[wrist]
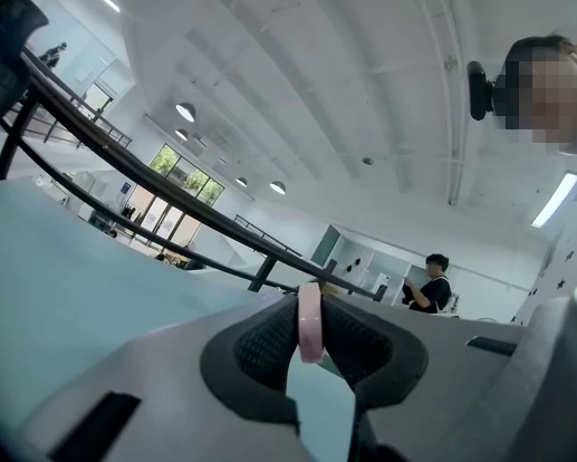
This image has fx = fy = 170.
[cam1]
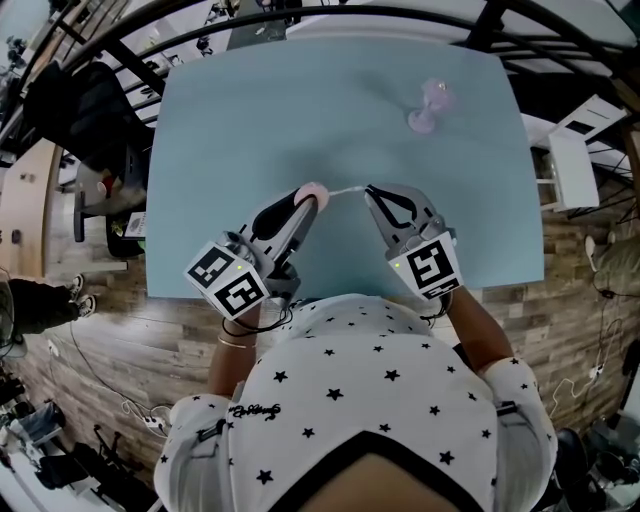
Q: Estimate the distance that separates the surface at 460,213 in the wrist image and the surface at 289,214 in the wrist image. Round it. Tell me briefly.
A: 17 feet or so.
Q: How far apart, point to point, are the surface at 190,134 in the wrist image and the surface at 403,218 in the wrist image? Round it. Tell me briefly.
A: The distance is about 25 feet.
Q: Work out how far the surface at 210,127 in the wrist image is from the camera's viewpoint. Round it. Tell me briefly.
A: Roughly 18 feet from the viewpoint.
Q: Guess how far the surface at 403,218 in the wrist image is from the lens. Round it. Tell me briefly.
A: Estimated at 11 feet.
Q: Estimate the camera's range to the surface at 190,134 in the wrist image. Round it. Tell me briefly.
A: It's 18 feet away.
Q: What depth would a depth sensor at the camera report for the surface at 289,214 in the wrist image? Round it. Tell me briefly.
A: About 20 feet from the camera.
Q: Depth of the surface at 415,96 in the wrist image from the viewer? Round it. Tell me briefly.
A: Somewhere near 5 feet.
